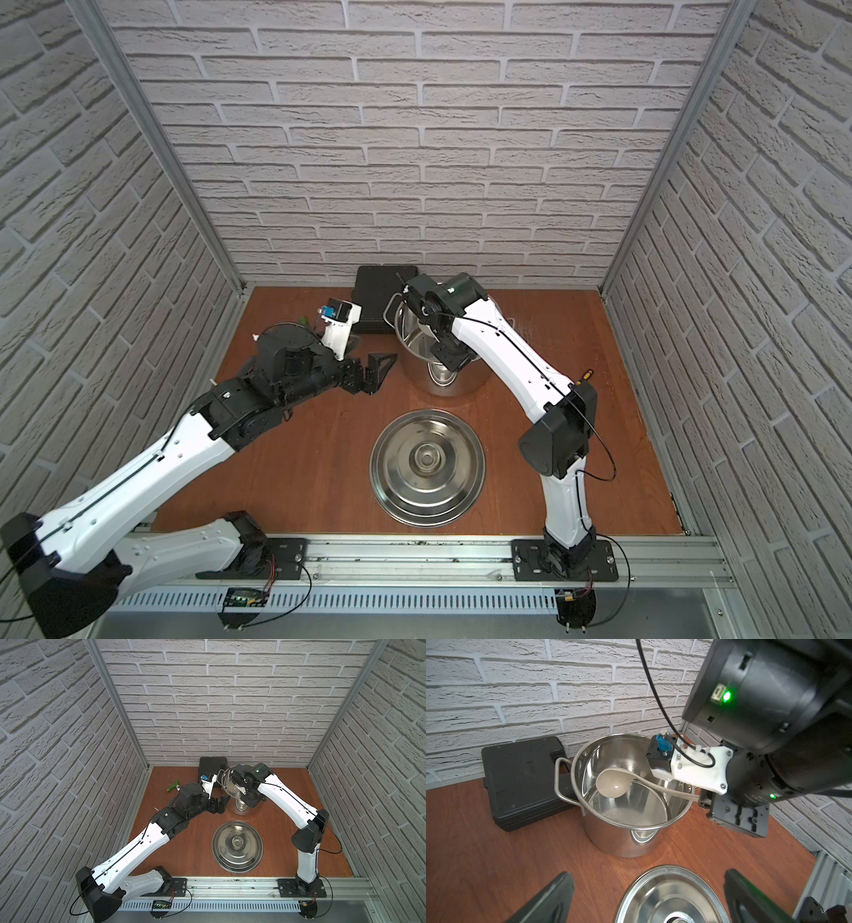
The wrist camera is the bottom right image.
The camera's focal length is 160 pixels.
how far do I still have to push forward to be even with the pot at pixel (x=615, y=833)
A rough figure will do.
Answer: 0.16 m
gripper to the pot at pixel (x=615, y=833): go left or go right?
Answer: Left
